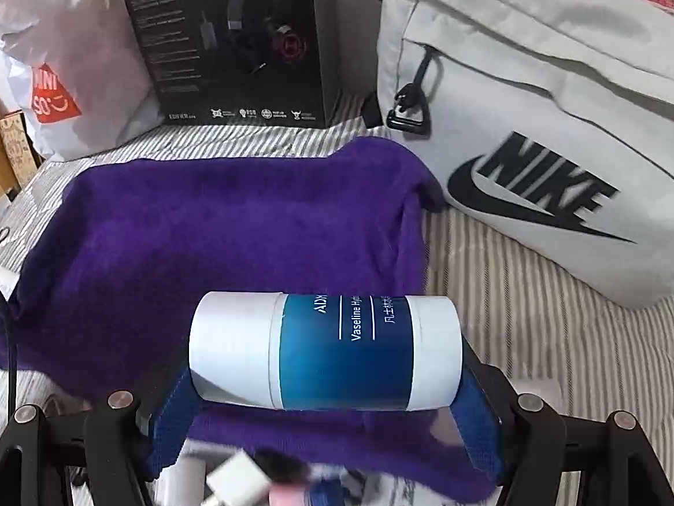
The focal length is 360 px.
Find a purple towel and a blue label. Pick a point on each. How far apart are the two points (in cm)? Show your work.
Purple towel: pixel (140, 237), depth ~ 28.8 cm
Blue label: pixel (346, 350), depth ~ 8.4 cm
Offset in the image plane ~ 17.3 cm
Depth offset = 28.8 - 8.4 = 20.4 cm
Distance = sqrt(offset in the image plane**2 + depth offset**2) = sqrt(17.3**2 + 20.4**2) = 26.7 cm
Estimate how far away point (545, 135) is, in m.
0.19
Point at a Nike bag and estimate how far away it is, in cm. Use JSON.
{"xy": [567, 115], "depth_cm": 17.6}
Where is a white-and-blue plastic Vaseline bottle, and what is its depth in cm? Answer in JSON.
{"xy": [276, 350], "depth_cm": 8.3}
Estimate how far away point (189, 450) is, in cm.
17.9
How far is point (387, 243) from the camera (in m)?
0.26
